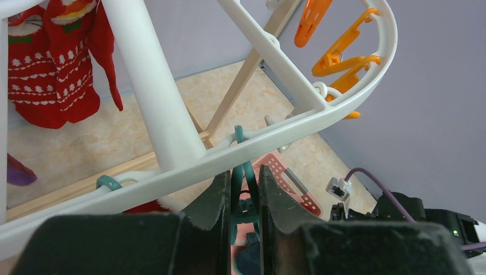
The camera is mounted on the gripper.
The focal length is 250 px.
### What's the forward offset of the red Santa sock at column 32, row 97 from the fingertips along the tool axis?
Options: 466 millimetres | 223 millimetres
223 millimetres

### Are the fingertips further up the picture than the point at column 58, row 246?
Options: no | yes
yes

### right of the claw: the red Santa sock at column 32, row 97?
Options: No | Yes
No

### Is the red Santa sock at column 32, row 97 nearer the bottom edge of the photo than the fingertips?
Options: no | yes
no

